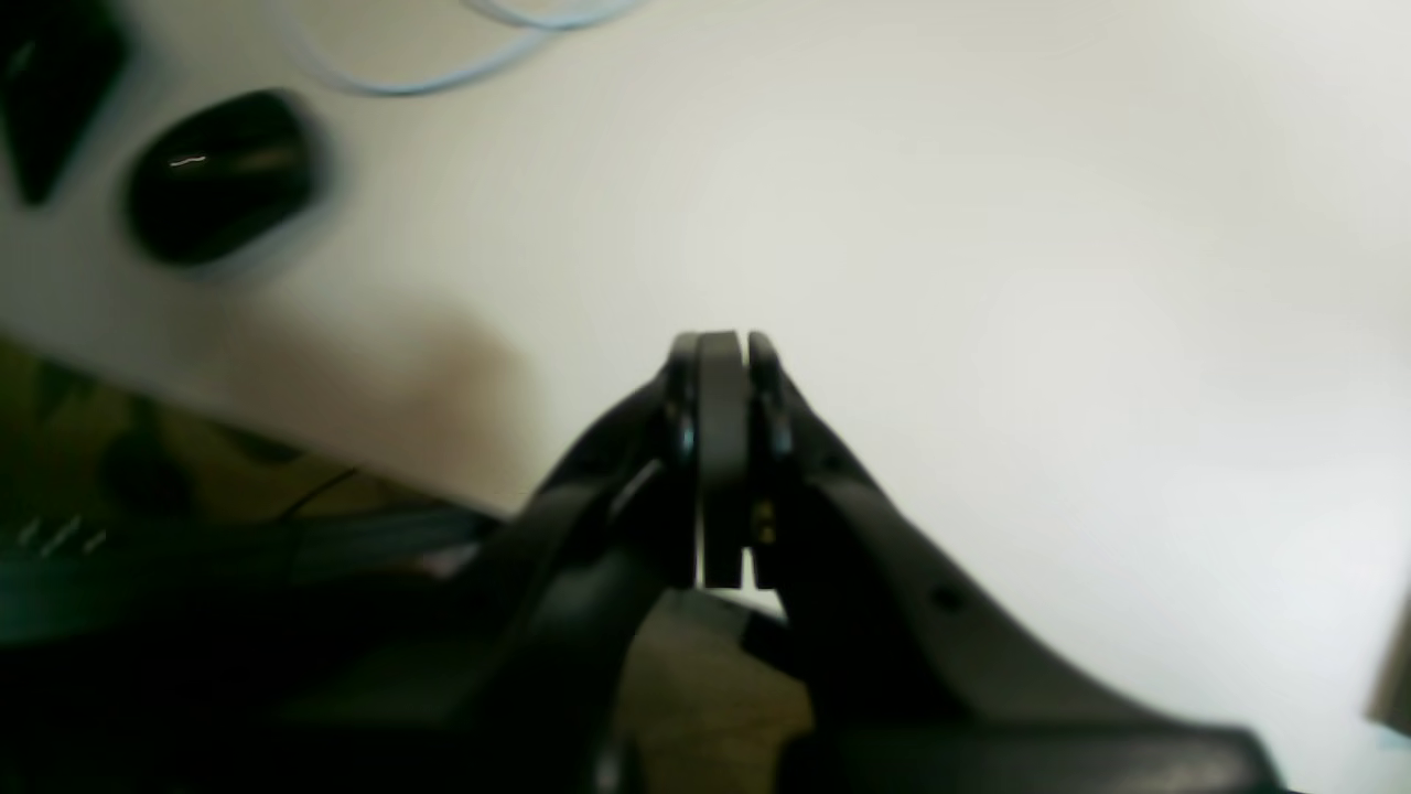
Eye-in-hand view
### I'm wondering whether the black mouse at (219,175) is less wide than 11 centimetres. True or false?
true

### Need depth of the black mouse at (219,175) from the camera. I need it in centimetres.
I'd estimate 28 centimetres.

